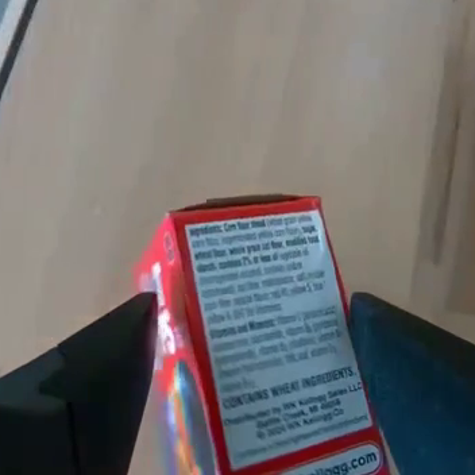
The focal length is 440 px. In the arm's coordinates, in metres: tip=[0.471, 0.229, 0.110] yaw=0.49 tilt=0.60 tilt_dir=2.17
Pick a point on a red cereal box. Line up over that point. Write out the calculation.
Red cereal box: at (257, 328)
Going straight down, the gripper lands at: (260, 314)
Offset right in the image ≈ -0.001 m
Offset up in the image ≈ -0.003 m
Image right, in the arm's axes = (cos(yaw), sin(yaw)) = (cos(0.49), sin(0.49)) = (0.882, 0.471)
Image up, in the arm's axes = (-sin(yaw), cos(yaw)) = (-0.471, 0.882)
Move = offset right × image right + offset up × image up = -0.001 × (0.882, 0.471) + (-0.003) × (-0.471, 0.882) = (0.001, -0.003) m
Goal = tip + move = (0.471, 0.229) + (0.001, -0.003) = (0.472, 0.226) m
Distance to move = √(0.001² + (-0.003)²) = 0.003 m
Lined up before moving (within 0.02 m)? 0.003 < 0.02, so yes
